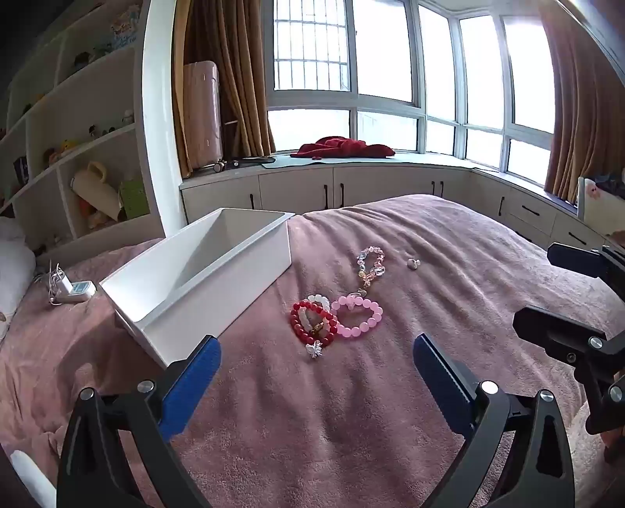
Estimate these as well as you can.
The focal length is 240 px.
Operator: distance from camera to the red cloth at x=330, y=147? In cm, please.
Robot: 131.1cm
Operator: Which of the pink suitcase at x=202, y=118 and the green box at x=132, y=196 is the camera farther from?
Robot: The pink suitcase
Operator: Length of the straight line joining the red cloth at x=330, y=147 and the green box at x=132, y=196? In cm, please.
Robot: 112.2cm
